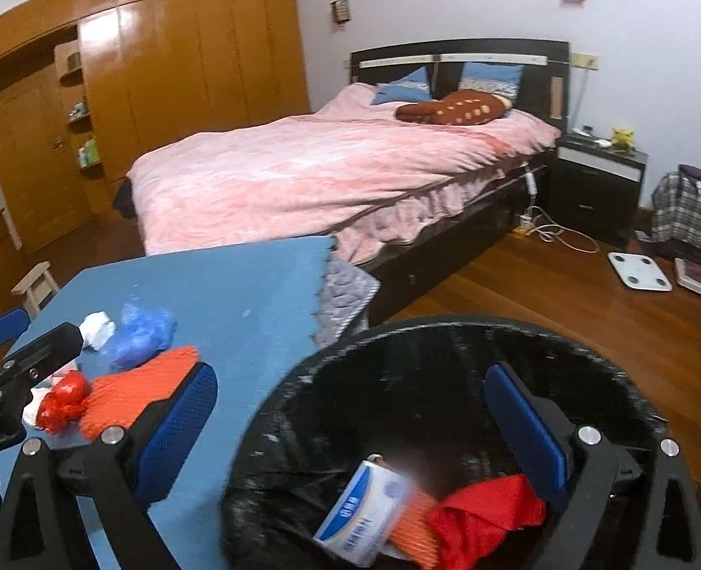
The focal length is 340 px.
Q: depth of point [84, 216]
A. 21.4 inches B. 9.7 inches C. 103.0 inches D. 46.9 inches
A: C.
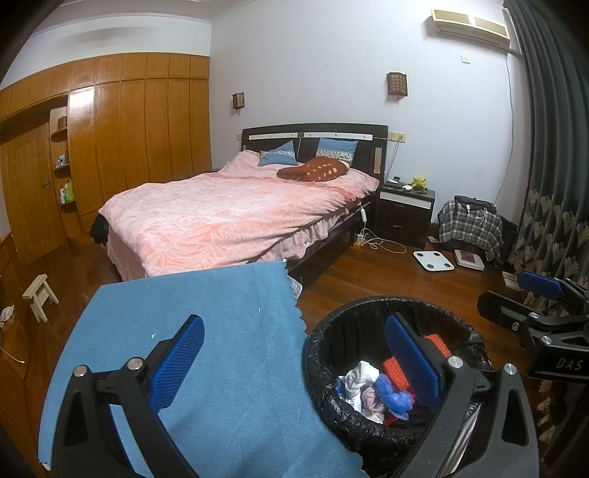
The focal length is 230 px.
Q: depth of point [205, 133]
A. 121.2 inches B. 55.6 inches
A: A.
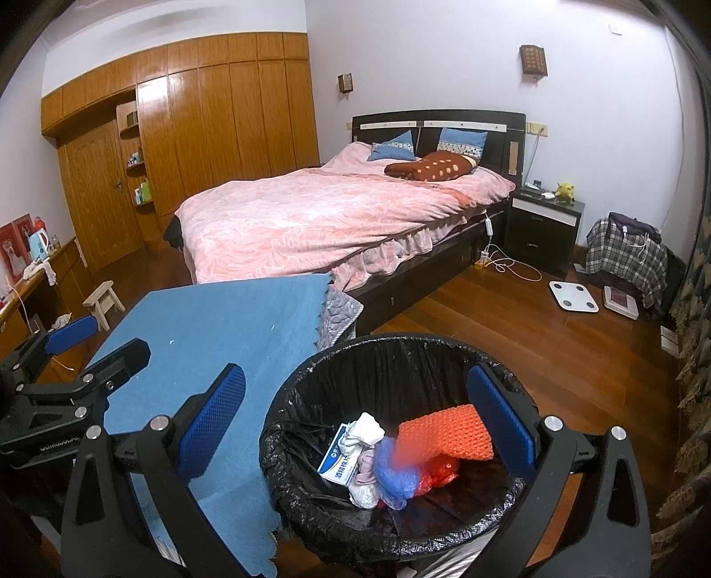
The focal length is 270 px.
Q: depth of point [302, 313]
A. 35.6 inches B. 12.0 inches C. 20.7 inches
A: C.
